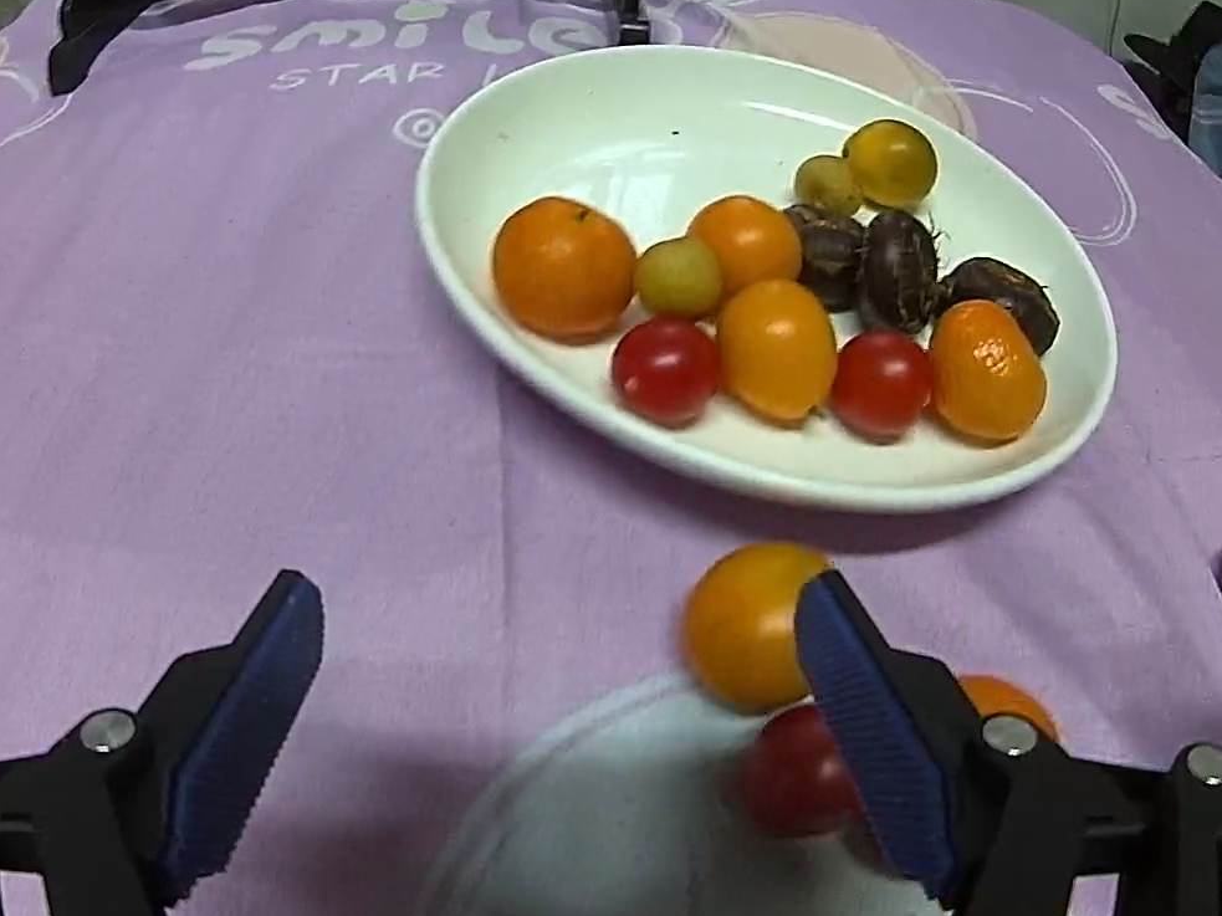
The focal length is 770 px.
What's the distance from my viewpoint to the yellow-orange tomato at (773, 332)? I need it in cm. 20.1 centimetres from the camera.
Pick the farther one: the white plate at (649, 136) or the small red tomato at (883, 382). It's the white plate.
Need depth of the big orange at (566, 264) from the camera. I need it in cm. Looks like 21.3 centimetres.
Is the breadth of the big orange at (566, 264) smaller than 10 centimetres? yes
